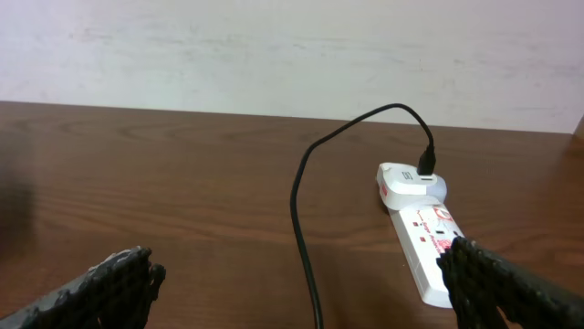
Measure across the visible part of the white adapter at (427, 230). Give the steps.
Real size ≈ 6.1 cm
Edge pixels: (400, 242), (452, 221)
Size in pixels = √((452 − 400)² + (242 − 221)²) = 56 px
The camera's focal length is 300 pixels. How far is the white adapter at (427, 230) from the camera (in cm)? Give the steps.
Distance = focal length × real size / size in pixels = 300 × 6.1 / 56 = 32.7 cm
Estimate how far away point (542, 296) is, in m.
0.061
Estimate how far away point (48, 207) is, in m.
0.355
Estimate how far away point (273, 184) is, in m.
0.413
